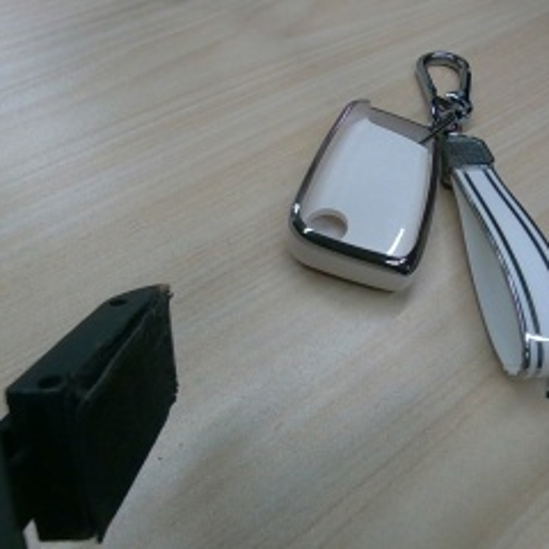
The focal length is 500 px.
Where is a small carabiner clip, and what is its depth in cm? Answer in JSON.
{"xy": [451, 106], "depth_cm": 19.1}
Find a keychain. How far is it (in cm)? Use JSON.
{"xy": [387, 158], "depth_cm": 16.2}
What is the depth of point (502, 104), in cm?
20.1
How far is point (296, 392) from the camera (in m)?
0.129
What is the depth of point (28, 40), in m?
0.209
